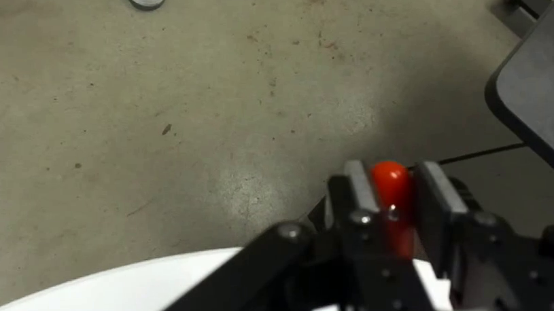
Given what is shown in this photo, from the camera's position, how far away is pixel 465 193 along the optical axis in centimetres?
14.6

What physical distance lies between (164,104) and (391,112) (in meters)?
0.56

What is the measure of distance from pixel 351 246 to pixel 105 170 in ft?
3.53

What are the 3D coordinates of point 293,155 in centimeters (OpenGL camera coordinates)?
(4.1, 0.0, -117.2)

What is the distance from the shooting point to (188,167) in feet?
3.73

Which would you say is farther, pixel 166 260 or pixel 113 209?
pixel 113 209

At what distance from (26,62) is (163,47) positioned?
1.012 feet

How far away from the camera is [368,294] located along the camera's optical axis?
93 mm

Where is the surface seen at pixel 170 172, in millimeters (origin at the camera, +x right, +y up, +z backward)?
(-236, -38, -1130)

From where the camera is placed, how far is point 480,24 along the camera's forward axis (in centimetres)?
135.8

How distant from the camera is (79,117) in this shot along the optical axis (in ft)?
3.75

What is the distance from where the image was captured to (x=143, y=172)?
1.12m

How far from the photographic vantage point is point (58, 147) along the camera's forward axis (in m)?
1.12

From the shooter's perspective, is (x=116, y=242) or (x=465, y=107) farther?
(x=465, y=107)

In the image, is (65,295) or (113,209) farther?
(113,209)

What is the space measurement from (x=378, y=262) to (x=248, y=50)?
1179 mm

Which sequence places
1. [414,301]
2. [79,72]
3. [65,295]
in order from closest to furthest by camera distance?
[414,301], [65,295], [79,72]

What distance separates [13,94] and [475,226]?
3.984 ft

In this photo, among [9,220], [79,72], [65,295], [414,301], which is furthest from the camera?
[79,72]

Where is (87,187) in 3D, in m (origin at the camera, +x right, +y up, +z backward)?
(-0.409, -0.068, -1.102)

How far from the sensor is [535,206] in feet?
3.99

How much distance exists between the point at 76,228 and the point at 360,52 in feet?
2.60

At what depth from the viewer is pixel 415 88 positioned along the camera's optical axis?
1.27 metres
